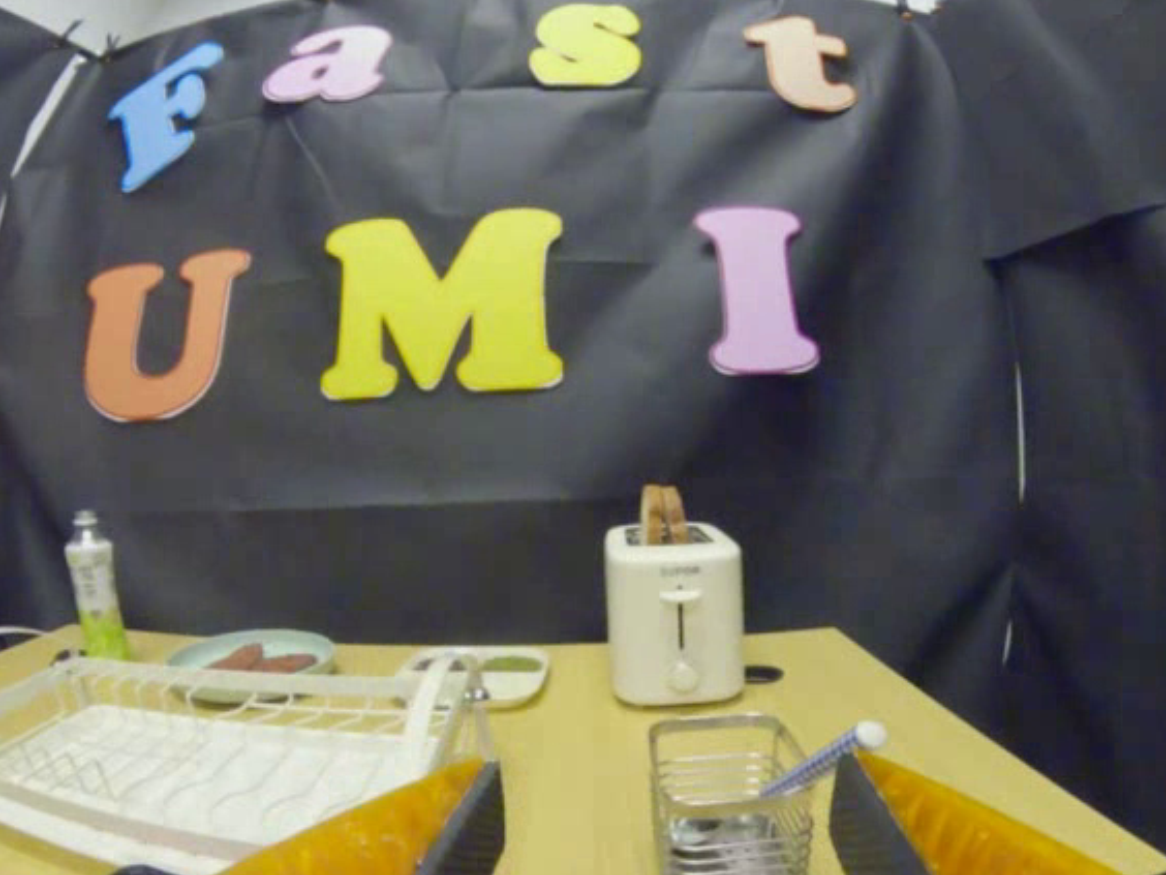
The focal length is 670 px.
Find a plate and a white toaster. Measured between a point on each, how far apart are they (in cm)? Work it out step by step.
Plate: at (517, 667), depth ~ 69.0 cm
White toaster: at (672, 584), depth ~ 58.2 cm
Gap in the image plane ~ 20.7 cm
Depth gap = 69.0 - 58.2 = 10.8 cm
Total distance = sqrt(gap in the image plane**2 + depth gap**2) = sqrt(20.7**2 + 10.8**2) = 23.3 cm
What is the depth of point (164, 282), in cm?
73.9
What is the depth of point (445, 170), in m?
0.845
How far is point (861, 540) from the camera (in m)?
0.969
